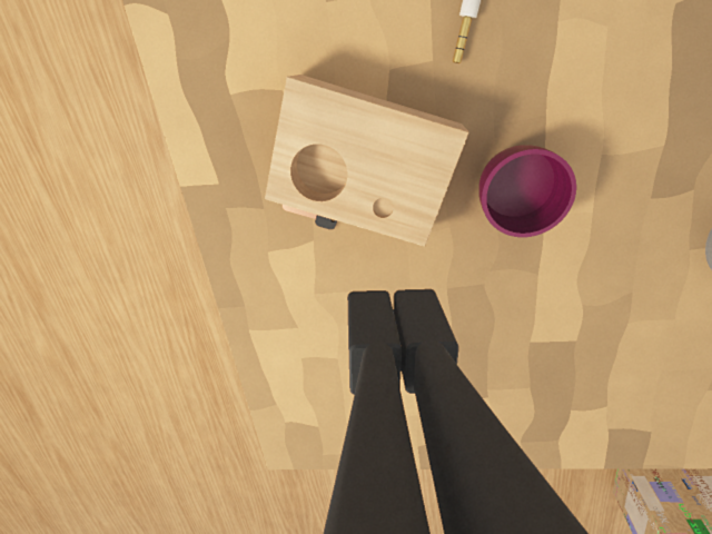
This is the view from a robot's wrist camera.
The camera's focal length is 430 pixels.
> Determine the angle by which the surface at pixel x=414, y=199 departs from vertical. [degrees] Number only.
90
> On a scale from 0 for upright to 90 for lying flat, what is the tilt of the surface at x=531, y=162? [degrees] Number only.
90
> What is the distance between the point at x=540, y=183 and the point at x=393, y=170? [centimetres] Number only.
12
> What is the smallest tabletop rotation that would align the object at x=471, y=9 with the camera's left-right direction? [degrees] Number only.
80
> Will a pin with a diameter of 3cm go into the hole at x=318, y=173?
Yep.
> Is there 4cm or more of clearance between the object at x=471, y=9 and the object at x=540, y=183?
Yep.
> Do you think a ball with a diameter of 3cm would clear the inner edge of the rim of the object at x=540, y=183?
Yep.
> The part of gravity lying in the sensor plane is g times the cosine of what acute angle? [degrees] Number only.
63
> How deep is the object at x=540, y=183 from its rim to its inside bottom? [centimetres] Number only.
3
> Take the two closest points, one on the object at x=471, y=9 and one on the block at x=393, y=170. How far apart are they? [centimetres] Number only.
4
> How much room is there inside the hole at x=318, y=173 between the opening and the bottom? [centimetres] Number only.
2
